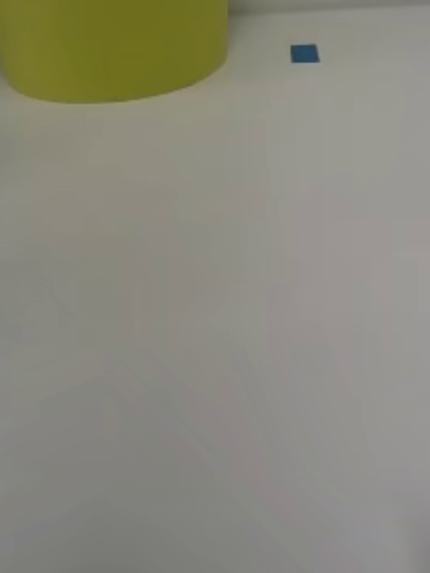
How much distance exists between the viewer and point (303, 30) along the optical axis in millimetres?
578

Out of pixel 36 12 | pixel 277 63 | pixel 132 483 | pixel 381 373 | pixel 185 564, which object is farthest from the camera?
pixel 277 63

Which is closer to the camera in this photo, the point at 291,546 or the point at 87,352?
the point at 291,546

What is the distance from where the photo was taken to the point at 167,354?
0.920 feet

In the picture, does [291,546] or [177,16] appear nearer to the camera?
[291,546]

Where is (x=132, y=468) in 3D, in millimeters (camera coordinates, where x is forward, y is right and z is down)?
(239, -25, 55)

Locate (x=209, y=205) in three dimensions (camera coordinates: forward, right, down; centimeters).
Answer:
(36.7, -0.3, -3.9)

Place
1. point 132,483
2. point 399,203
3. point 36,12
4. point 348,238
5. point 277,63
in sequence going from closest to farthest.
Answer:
point 132,483, point 348,238, point 399,203, point 36,12, point 277,63

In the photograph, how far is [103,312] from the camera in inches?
11.87

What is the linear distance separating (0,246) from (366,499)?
0.20 metres

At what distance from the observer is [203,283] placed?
31.4 centimetres

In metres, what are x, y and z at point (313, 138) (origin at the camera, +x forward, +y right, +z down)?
(0.420, 0.054, -0.082)

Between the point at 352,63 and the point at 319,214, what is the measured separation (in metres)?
0.20

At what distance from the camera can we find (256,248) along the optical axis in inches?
13.17

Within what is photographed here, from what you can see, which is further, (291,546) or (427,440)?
(427,440)

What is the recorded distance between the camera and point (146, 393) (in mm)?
265

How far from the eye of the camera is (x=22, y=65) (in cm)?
47.7

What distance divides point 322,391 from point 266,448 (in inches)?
1.26

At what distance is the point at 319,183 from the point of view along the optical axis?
37.8 centimetres

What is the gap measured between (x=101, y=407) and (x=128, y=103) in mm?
267

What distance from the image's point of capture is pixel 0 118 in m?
0.47

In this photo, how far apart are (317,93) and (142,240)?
0.623ft

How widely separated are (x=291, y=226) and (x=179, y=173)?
0.08 m
